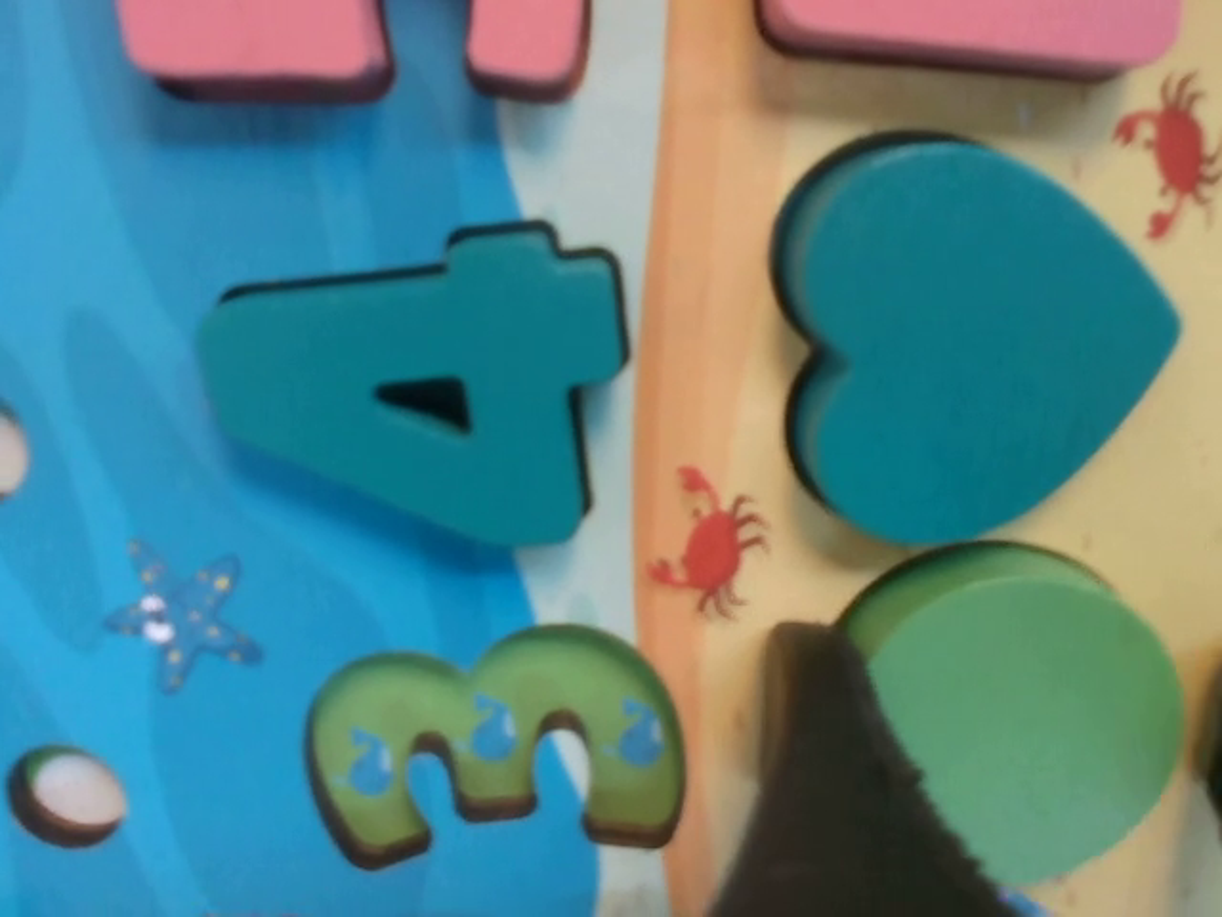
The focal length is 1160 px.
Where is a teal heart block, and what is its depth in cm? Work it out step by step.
Pixel: (984, 335)
Edges: (792, 193), (1074, 475)
Size in pixels = √((1074 − 792)² + (475 − 193)²) = 399 px
Real size ≈ 3.6 cm
Depth = focal length × real size / size in pixels = 1160 × 3.6 / 399 = 10.5 cm
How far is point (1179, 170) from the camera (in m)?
0.105
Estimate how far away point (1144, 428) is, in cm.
11.2
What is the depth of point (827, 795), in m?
0.079
